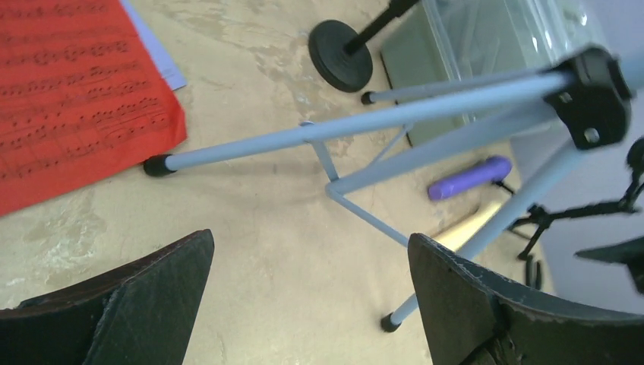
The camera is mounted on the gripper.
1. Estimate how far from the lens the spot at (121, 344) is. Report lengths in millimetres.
81 mm.
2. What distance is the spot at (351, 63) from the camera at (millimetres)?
465 mm.
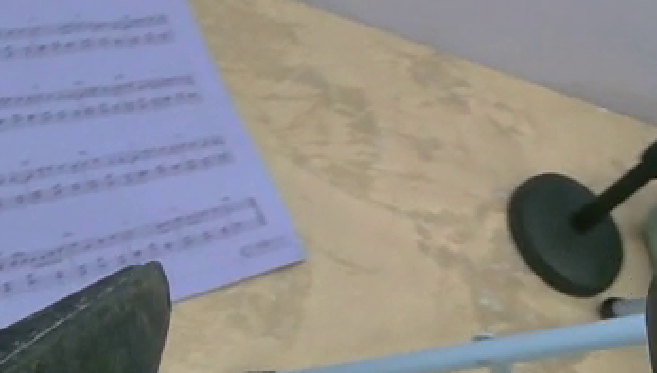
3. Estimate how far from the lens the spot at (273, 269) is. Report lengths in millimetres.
534 mm.
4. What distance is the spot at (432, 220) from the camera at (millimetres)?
612 mm.
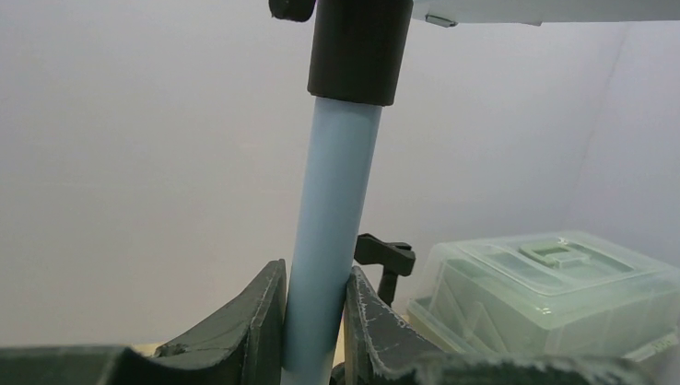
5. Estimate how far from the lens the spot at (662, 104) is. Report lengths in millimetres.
722 mm.
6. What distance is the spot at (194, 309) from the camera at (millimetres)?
597 mm.
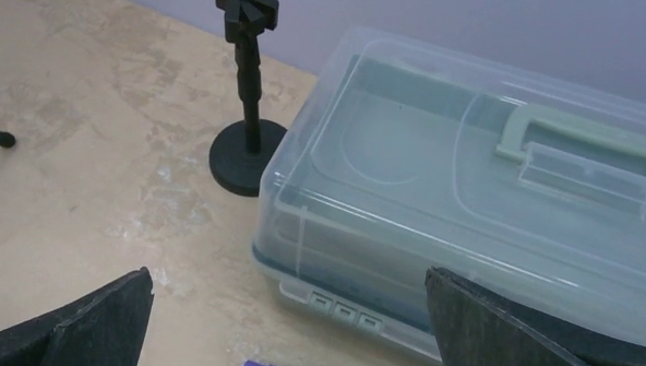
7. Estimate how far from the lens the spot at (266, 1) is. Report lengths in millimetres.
393 mm.
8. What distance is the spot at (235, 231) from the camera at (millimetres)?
521 mm.
